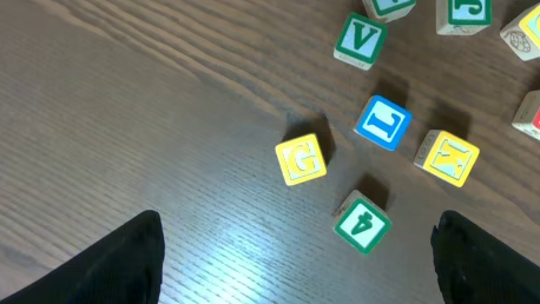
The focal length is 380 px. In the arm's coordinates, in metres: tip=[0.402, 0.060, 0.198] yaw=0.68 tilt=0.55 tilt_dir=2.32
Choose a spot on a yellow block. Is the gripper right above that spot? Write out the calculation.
Yellow block: at (298, 151)
Going straight down, the gripper lands at: (304, 168)
Offset right in the image ≈ -0.005 m
Offset up in the image ≈ 0.012 m
Image right, in the arm's axes = (cos(yaw), sin(yaw)) = (cos(0.68), sin(0.68)) = (0.778, 0.629)
Image up, in the arm's axes = (-sin(yaw), cos(yaw)) = (-0.629, 0.778)
Move = offset right × image right + offset up × image up = -0.005 × (0.778, 0.629) + 0.012 × (-0.629, 0.778) = (-0.011, 0.006) m
Target = tip + move = (0.402, 0.060) + (-0.011, 0.006) = (0.391, 0.066) m
Distance to move = √((-0.011)² + 0.006²) = 0.013 m
Lined up (within 0.02 m)? 0.013 < 0.02, so yes
